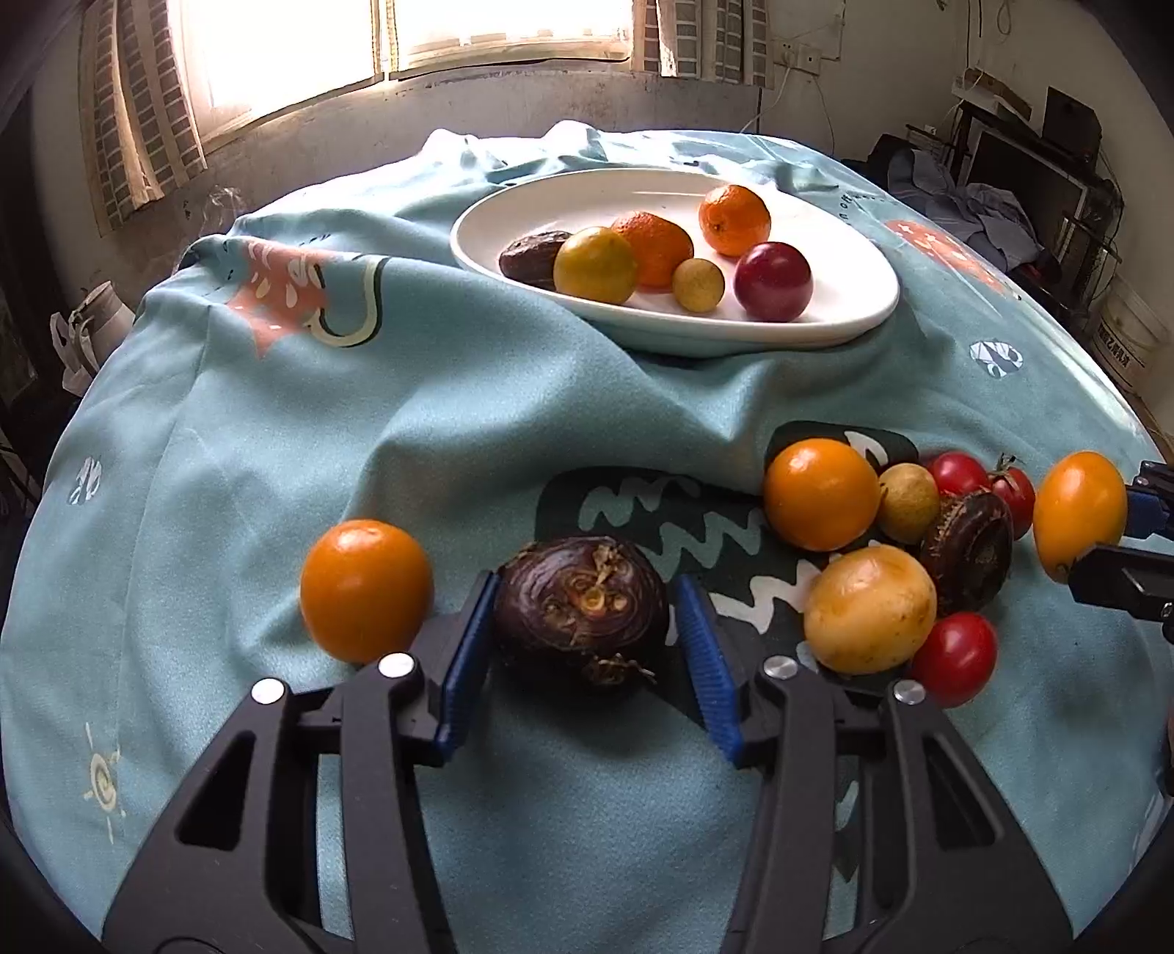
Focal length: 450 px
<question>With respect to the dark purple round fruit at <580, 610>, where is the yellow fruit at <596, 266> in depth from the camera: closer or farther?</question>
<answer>farther</answer>
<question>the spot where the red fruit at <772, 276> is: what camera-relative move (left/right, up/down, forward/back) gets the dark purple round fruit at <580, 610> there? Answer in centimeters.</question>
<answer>right 8.5 / up 11.8 / forward 8.0</answer>
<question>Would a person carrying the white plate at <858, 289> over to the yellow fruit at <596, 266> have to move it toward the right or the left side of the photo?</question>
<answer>left</answer>
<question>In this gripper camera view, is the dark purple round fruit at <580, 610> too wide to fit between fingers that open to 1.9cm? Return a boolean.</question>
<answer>true</answer>
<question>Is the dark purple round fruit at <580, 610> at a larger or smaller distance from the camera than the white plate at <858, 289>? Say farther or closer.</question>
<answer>closer</answer>
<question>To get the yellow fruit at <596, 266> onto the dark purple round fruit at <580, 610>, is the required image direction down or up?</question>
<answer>down</answer>
